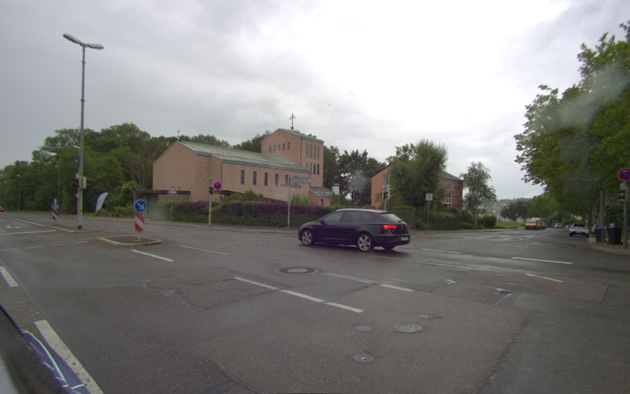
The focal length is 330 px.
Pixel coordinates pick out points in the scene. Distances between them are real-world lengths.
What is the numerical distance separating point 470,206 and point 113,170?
62.8m

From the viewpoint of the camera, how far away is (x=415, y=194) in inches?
1251

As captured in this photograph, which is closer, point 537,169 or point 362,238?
point 362,238

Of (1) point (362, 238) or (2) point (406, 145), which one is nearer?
(1) point (362, 238)

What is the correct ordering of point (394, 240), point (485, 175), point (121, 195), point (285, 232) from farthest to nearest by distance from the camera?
point (121, 195), point (485, 175), point (285, 232), point (394, 240)

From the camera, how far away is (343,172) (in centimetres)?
7512

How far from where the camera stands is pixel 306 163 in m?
69.7

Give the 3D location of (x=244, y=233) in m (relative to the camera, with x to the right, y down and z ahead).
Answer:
(-4.15, 2.30, 20.78)

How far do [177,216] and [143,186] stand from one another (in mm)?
44128

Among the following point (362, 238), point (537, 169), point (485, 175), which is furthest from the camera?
point (485, 175)

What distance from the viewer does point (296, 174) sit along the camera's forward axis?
62.9m

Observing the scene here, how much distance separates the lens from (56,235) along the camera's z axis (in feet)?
57.8

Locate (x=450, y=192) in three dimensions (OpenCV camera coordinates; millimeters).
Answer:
(21009, -542, 49032)

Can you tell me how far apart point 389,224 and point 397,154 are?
104 feet

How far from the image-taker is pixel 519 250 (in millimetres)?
13192

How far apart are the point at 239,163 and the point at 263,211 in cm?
3169

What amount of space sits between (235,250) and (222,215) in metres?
15.5

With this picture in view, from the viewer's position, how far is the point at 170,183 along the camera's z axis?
55.6 meters

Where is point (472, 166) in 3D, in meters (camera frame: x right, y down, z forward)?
(24.83, -4.31, 49.94)

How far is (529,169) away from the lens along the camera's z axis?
23.6 meters

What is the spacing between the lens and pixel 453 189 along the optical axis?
51.2 metres

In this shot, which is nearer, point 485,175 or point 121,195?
point 485,175

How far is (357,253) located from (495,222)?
5662cm
